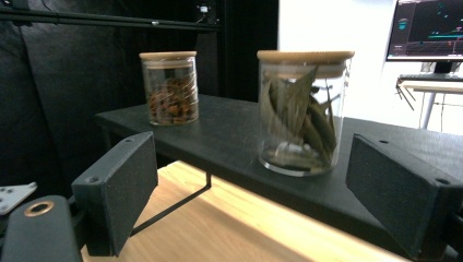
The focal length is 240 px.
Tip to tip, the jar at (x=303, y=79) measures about 8.4 centimetres.
